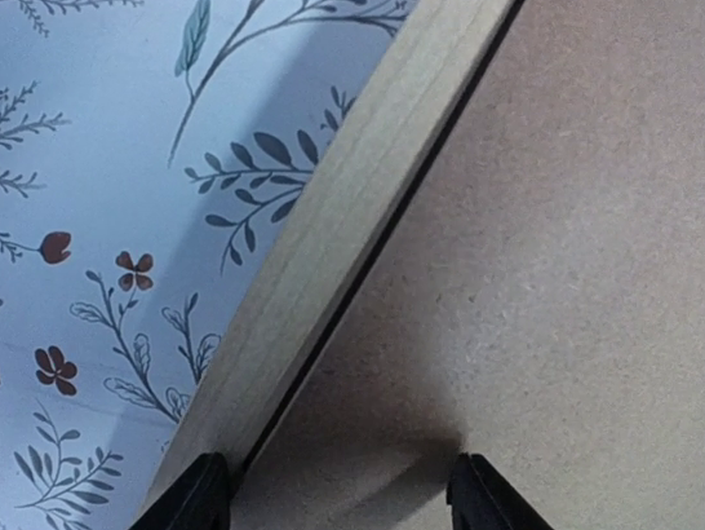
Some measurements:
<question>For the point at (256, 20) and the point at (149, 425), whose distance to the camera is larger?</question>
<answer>The point at (149, 425).</answer>
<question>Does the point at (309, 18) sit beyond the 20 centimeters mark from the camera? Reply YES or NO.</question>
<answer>NO</answer>
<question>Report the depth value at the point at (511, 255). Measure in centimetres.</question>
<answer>Around 9.2 centimeters.</answer>
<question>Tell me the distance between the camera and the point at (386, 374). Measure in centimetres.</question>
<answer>Looks like 9.6 centimeters.</answer>
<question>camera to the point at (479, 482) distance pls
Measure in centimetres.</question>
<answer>Estimated at 7.8 centimeters.</answer>
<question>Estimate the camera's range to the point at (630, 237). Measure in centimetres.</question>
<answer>About 9.4 centimeters.</answer>
